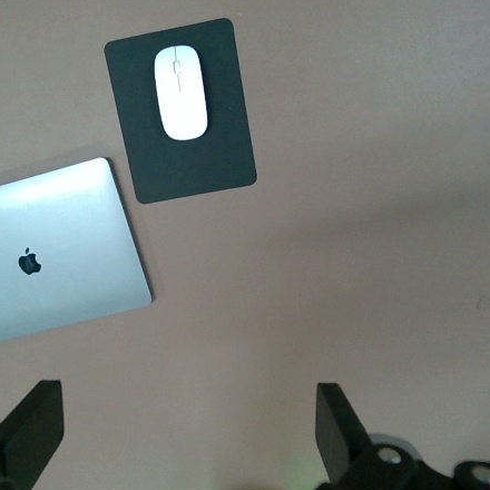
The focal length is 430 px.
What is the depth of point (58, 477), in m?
0.694
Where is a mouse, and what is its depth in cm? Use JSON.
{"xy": [176, 65], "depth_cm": 52.8}
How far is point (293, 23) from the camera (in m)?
0.533
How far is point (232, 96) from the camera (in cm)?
55.3
